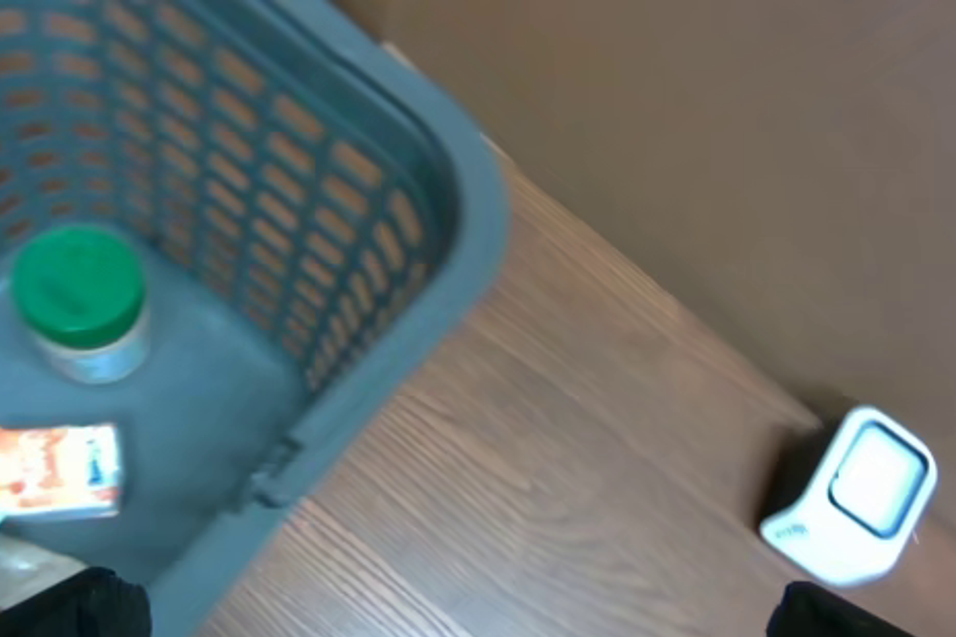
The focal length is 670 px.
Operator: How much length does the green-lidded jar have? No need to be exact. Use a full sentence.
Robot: The physical length of the green-lidded jar comes to roughly 10 cm.
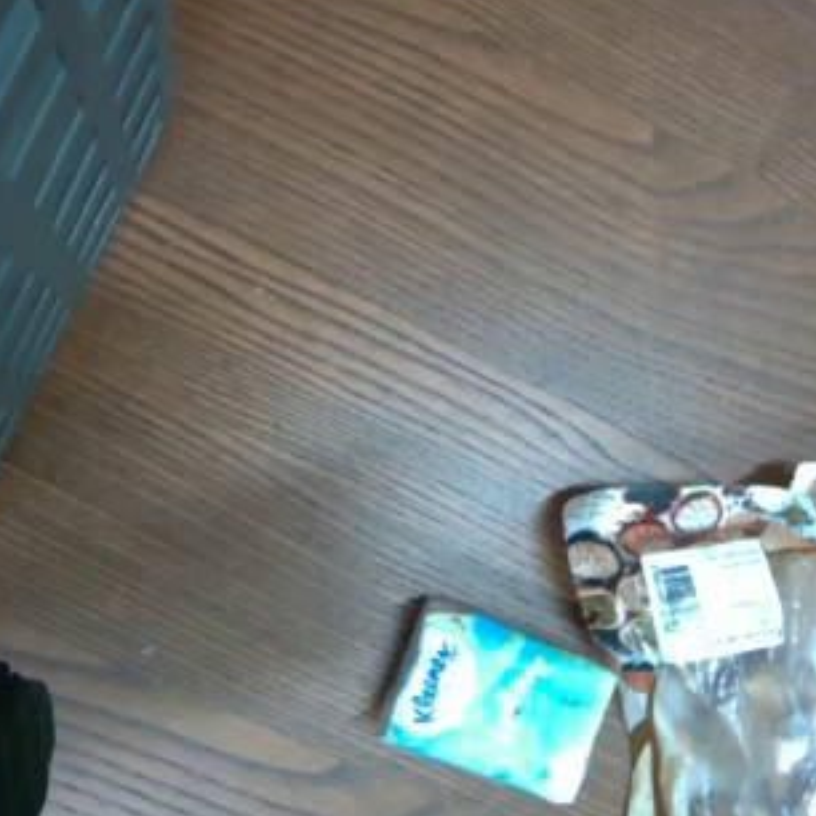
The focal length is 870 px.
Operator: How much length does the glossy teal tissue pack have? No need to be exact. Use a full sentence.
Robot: The physical length of the glossy teal tissue pack comes to roughly 8 cm.
